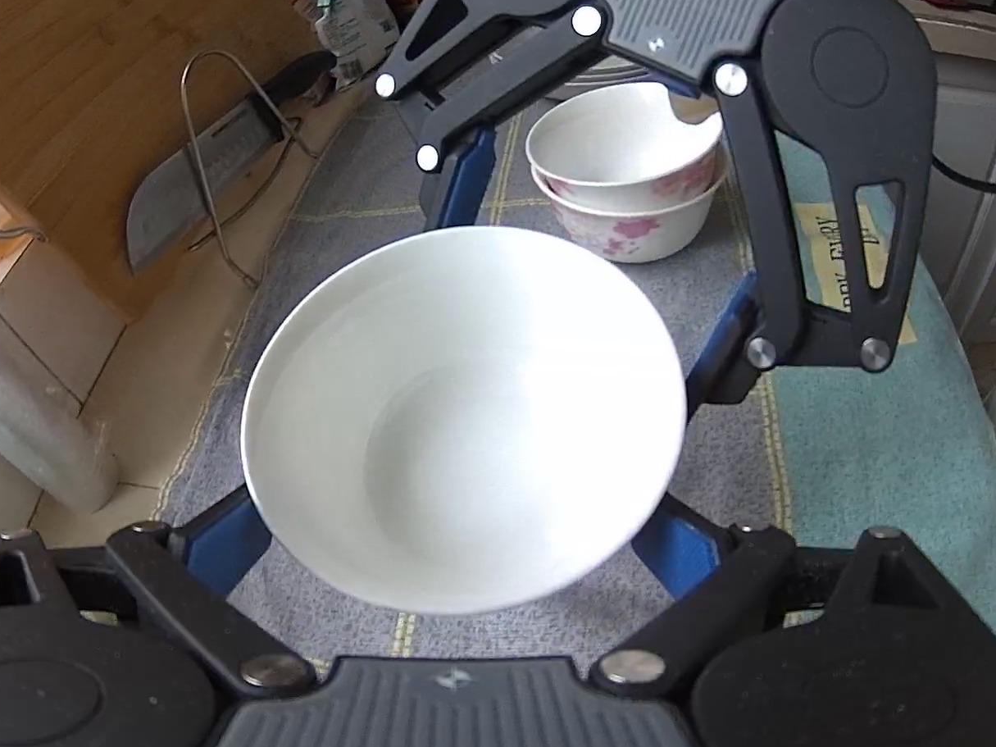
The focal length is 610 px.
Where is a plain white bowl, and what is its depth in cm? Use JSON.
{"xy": [461, 418], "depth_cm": 17.2}
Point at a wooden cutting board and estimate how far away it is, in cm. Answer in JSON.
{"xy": [92, 66], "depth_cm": 31.5}
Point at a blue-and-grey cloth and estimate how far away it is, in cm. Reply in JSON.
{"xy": [830, 451], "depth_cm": 23.7}
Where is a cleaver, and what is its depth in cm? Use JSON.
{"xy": [198, 180], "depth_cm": 37.9}
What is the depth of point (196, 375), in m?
0.37
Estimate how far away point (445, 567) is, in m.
0.14
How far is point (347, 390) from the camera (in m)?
0.17
